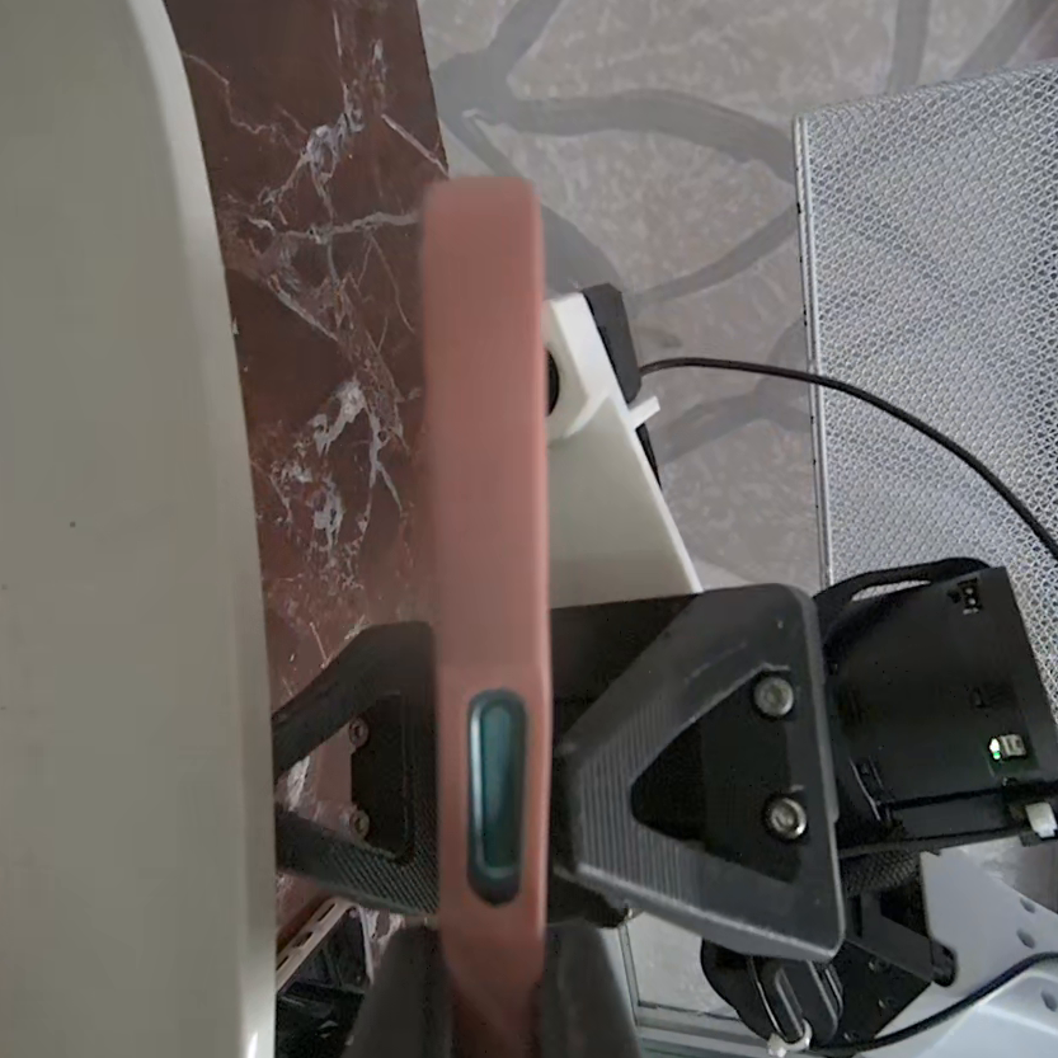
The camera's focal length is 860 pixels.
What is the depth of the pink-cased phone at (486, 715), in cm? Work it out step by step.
True size ≈ 1.0 cm
Edge pixels: (438, 717), (550, 714)
Size in pixels = √((550 - 438)² + (717 - 714)²) = 112 px
Distance from the camera = focal length × true size / size in pixels = 860 × 1.0 / 112 = 7.7 cm
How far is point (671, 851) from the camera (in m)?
0.138
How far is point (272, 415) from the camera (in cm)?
35.9
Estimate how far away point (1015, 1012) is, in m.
0.276
